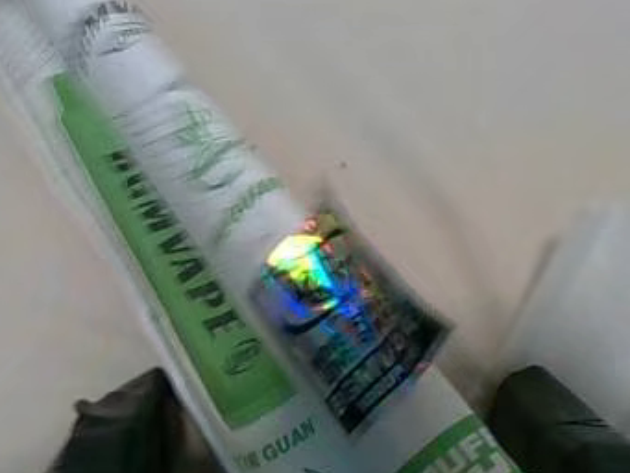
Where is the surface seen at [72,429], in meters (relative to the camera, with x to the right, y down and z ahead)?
(-0.028, 0.023, 0.085)

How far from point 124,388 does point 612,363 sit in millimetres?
61

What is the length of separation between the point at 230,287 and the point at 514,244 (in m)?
0.04

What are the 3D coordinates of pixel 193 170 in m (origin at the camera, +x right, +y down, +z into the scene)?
(-0.017, -0.009, 0.106)

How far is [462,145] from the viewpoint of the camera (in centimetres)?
11.2

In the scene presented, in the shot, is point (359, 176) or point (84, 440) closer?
point (84, 440)

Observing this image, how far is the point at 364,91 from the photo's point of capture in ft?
0.38

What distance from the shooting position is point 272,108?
11.6cm

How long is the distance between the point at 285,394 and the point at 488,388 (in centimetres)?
2.8

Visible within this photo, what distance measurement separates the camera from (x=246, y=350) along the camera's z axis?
0.298 ft

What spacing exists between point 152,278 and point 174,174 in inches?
0.62

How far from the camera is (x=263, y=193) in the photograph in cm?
10.6

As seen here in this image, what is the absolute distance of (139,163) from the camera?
10.8 cm

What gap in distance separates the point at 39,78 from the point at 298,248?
2.09 inches

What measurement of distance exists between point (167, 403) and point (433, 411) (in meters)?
0.04

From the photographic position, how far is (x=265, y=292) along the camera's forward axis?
94 millimetres

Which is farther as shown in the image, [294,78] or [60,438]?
[294,78]

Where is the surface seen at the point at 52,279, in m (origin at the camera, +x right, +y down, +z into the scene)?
(-0.037, 0.006, 0.104)

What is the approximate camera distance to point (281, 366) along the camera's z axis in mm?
89

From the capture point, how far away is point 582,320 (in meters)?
0.09
